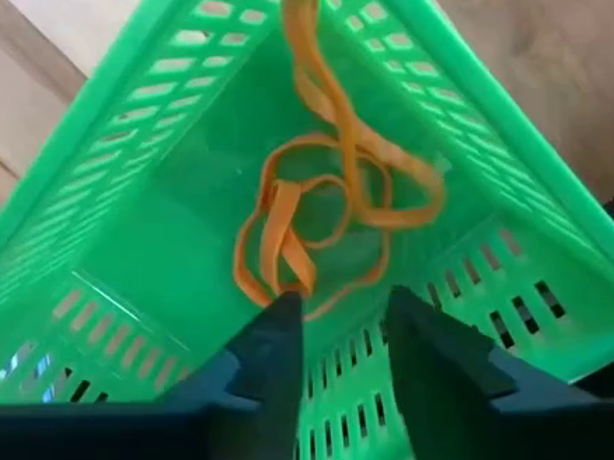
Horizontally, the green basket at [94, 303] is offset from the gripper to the left.
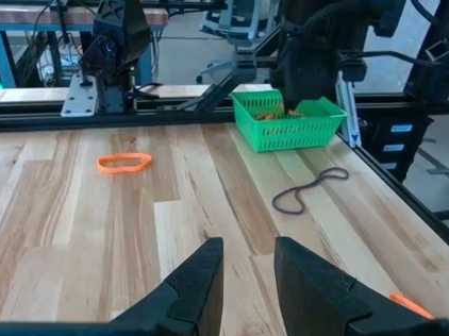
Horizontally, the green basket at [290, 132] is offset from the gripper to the right.
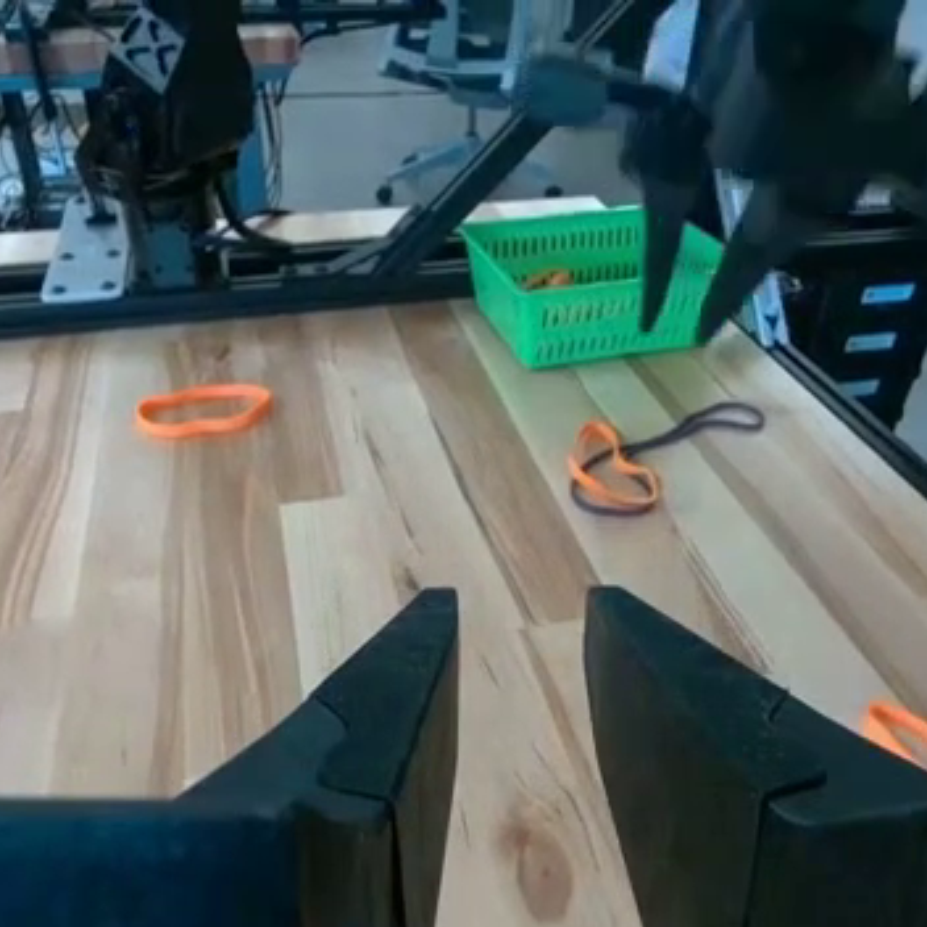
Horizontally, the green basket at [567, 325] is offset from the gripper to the right.
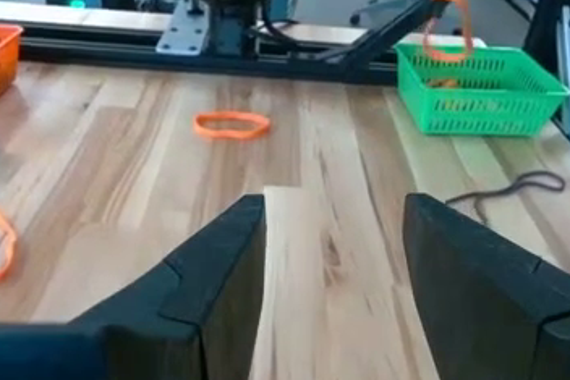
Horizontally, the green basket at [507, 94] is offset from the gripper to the right.
